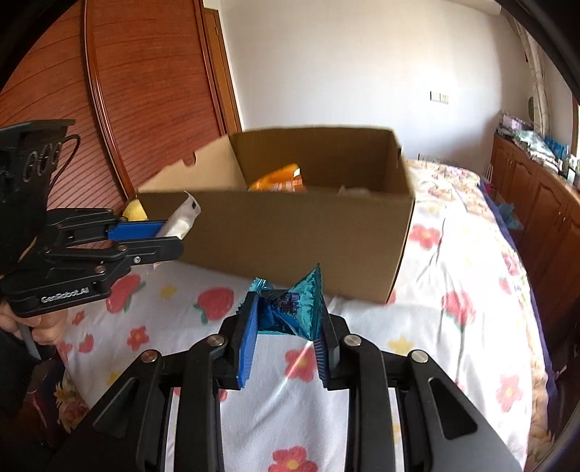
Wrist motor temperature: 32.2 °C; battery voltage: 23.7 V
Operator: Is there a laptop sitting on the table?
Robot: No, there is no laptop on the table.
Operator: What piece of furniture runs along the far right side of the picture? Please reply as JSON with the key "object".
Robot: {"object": "wooden cabinet"}
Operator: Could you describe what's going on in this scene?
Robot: Two black grippers are working at a table covered with a white cloth printed with strawberries and flowers. The nearer one is at a shiny teal packet, while the one on the left is beside an open brown box with an orange item inside. Wooden furniture and a pale wall fill the background.
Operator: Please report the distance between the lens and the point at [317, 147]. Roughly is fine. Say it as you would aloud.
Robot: thirty-two centimetres
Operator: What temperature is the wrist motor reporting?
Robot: 32.2 °C
